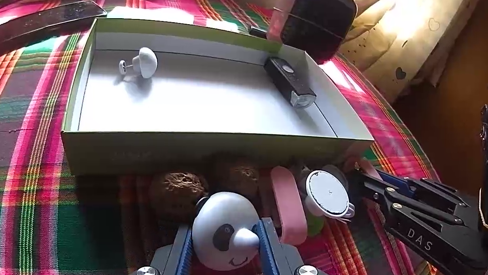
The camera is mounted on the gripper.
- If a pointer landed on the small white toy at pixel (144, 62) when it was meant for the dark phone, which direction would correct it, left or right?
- left
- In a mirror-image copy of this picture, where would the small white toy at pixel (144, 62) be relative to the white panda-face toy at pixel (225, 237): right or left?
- right
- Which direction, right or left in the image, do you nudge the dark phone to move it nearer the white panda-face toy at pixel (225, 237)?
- right
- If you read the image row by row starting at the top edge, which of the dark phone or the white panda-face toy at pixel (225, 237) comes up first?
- the dark phone
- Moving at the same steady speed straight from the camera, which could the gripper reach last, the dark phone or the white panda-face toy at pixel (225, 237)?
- the dark phone
